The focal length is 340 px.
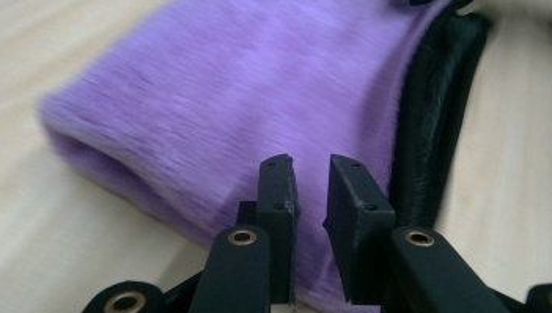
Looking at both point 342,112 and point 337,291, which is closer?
point 337,291

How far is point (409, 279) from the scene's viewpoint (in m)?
0.06

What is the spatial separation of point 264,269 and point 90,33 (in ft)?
0.52

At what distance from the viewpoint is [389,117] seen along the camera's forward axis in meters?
0.17

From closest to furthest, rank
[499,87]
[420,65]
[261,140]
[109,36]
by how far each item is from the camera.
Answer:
[261,140] → [109,36] → [420,65] → [499,87]

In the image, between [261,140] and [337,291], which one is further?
[261,140]

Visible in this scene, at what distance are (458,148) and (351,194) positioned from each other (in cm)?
13.5

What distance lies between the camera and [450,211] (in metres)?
0.16

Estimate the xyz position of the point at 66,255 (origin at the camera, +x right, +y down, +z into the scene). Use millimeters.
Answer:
(-70, 33, 114)

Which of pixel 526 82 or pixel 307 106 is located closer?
pixel 307 106

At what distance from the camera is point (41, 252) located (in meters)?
0.11

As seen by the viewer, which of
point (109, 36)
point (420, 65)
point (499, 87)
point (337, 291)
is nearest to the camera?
point (337, 291)

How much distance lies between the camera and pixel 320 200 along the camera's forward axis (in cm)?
13.1

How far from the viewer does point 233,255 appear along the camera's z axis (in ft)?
0.22

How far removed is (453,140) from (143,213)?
0.16 m

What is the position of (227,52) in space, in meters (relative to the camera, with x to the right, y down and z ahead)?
(-0.025, -0.053, 0.175)

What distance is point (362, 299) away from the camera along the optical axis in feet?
0.26

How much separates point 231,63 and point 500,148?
16.1 centimetres

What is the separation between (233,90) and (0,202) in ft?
0.33

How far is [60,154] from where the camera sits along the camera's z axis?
0.11 m

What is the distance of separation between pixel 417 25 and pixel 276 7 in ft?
0.29

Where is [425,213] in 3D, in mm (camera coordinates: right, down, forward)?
(66, 25, 149)

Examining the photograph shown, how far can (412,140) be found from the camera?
0.17 m
